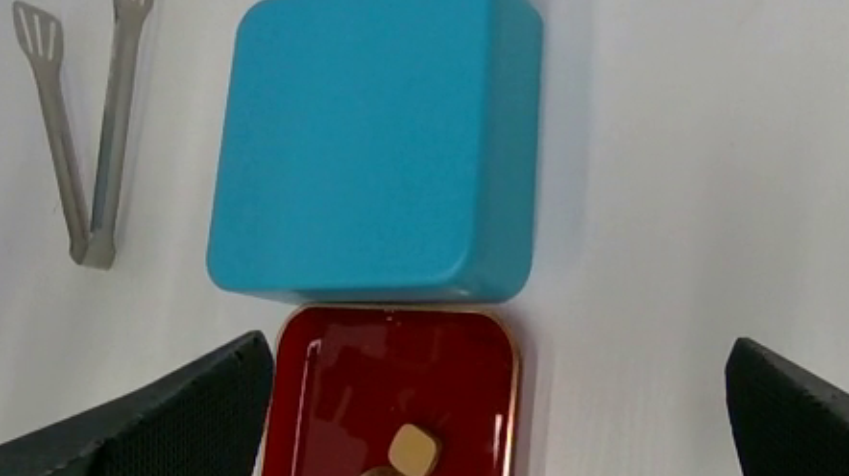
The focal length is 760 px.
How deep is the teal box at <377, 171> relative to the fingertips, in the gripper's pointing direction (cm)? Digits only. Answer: 20.7
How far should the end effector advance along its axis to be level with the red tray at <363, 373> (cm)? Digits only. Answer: 15.7
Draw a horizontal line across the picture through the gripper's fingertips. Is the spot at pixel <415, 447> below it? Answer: yes
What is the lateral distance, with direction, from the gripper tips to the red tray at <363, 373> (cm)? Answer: 8.5 to the left
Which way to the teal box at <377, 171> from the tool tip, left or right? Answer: left
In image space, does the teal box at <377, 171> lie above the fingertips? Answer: yes
